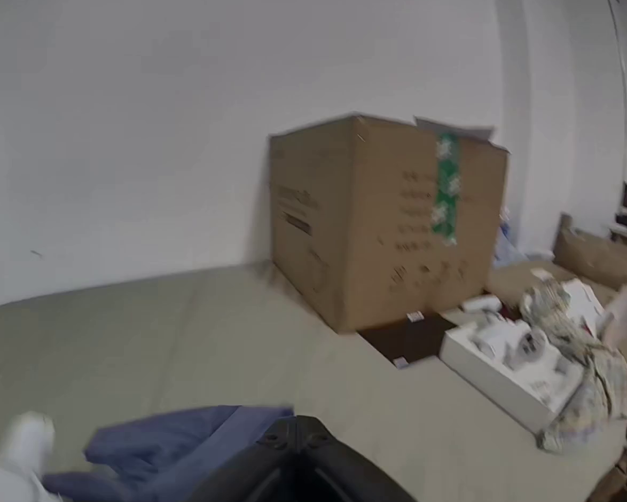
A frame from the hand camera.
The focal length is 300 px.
The 3D distance between point <285, 255> and point <316, 338> comes to 41.8 centimeters.
The distance from point <536, 265> to point <338, 272> is 98.4 centimeters.
The camera depth at point <285, 255> is 102.9 centimeters.
